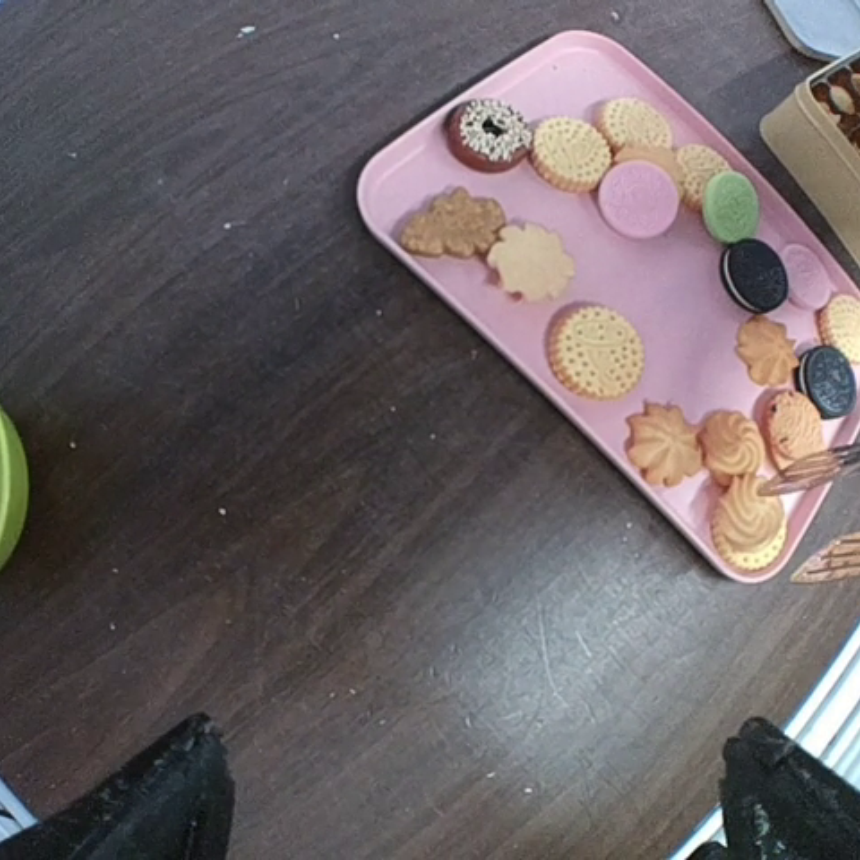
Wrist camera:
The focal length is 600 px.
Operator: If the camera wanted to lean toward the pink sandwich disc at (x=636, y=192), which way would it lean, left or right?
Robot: right
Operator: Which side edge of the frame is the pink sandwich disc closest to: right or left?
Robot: right
